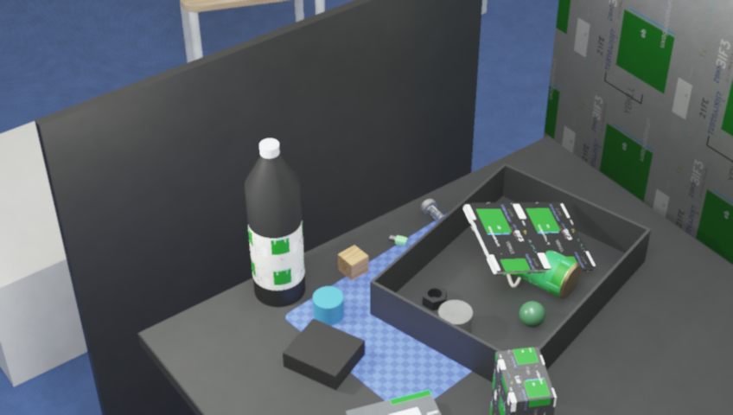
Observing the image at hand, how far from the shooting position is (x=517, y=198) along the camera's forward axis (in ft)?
7.20

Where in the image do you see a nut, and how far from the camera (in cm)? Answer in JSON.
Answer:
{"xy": [434, 293], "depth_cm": 200.5}

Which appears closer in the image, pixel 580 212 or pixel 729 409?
pixel 729 409

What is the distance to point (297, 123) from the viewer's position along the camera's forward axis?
2269mm

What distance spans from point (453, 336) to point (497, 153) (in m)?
1.83

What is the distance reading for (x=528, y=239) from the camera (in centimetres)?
199.2

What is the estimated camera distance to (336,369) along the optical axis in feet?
6.05

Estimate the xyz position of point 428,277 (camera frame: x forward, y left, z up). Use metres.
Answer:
(2.048, -0.107, -0.121)

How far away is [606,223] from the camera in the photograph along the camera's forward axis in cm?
208.3

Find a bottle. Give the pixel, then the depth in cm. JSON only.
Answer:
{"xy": [275, 228], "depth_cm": 188.5}

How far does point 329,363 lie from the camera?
73.01 inches

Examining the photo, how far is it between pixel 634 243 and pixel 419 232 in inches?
15.15

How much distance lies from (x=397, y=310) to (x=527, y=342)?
0.718 ft

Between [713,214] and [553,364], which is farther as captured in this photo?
[713,214]

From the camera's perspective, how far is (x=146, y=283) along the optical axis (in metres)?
2.25

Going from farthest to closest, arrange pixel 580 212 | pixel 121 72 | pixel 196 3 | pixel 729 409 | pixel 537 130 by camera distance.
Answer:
pixel 121 72 → pixel 537 130 → pixel 196 3 → pixel 580 212 → pixel 729 409

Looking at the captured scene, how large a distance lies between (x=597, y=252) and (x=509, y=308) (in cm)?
21.7

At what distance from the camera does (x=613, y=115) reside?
2177 millimetres

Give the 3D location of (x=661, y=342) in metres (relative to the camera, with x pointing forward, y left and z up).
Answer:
(1.930, -0.482, -0.221)
